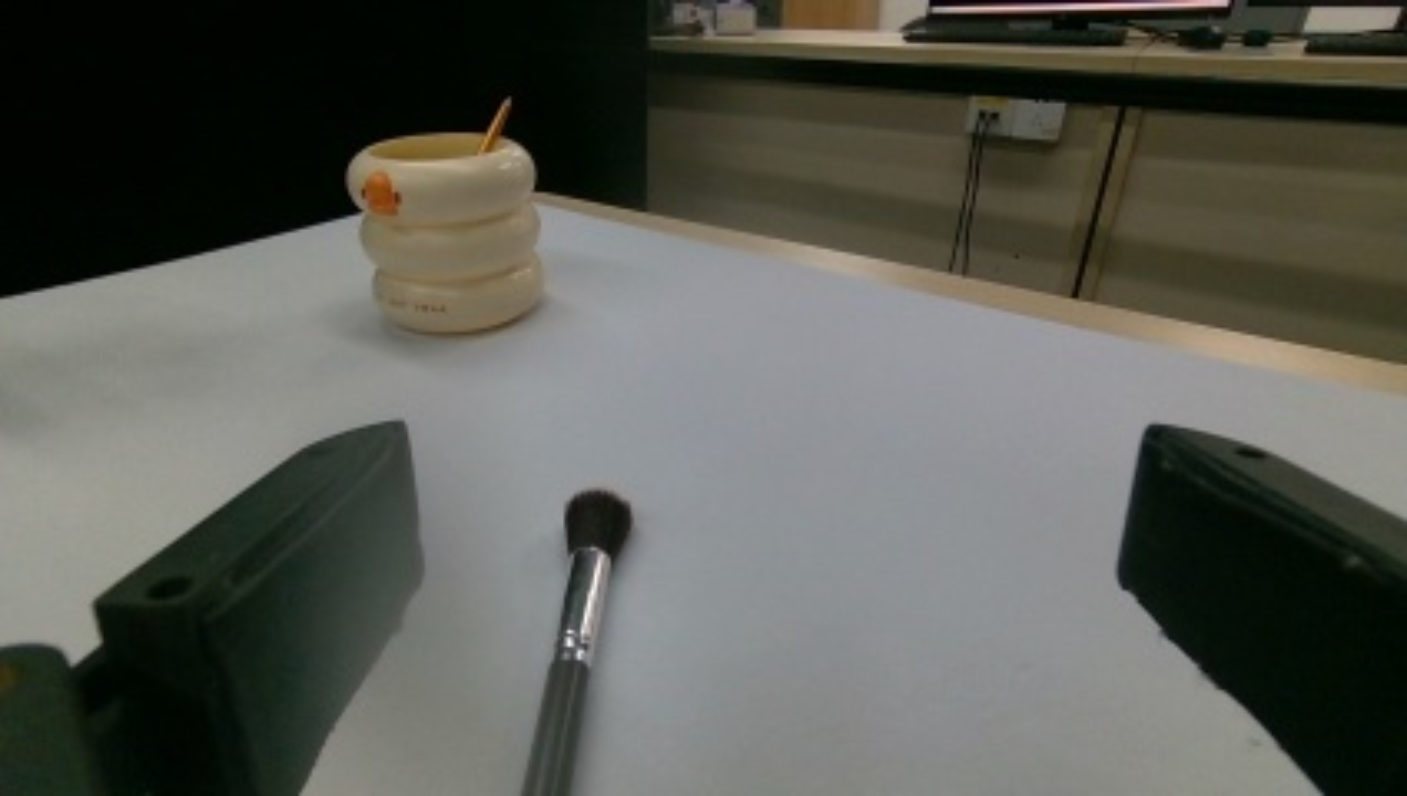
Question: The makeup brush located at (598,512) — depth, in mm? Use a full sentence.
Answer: The makeup brush located at (598,512) sits 255 millimetres from the camera.

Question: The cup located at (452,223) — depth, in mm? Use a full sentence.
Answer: The cup located at (452,223) sits 386 millimetres from the camera.

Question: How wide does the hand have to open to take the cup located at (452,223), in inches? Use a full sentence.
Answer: The real-world width of the cup located at (452,223) is close to 3.8 inches.

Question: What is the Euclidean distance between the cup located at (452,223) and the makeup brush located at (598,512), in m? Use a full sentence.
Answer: As the crow flies, the cup located at (452,223) to the makeup brush located at (598,512) is 0.211 metres.

